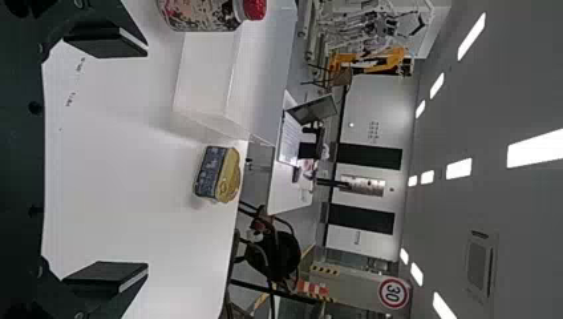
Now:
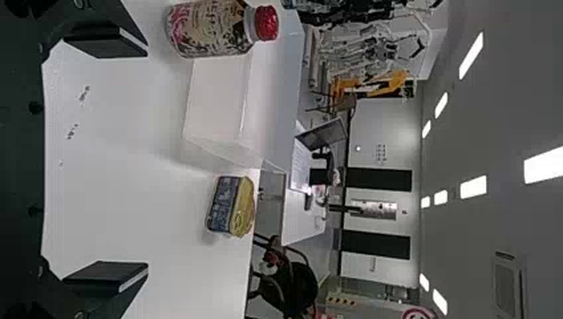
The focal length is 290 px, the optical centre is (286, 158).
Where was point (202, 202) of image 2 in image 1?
[190, 169]
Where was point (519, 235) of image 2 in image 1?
[496, 216]
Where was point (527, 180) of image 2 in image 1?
[509, 164]
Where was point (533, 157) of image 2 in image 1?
[516, 143]
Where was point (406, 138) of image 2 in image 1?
[400, 117]
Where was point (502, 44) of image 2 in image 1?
[503, 27]
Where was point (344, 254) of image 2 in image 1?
[330, 227]
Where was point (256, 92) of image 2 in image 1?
[247, 66]
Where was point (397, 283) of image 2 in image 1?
[379, 256]
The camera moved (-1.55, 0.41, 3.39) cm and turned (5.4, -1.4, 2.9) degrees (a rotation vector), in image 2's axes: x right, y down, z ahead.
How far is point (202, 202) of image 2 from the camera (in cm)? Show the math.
Same point in image 1: (190, 169)
Lens distortion: small
Corrected for the turn = (190, 169) rotated by (-5.4, 1.4, -2.9) degrees = (198, 201)
Parallax in x = 198 − 202 = -4 px, too small to triangulate
Estimated depth ≈ 45.5 cm
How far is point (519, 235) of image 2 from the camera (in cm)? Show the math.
Same point in image 1: (496, 216)
Lens distortion: small
Corrected for the turn = (496, 216) rotated by (-5.4, 1.4, -2.9) degrees = (515, 235)
Parallax in x = 515 − 519 = -4 px, too small to triangulate
Estimated depth ≈ 327.8 cm
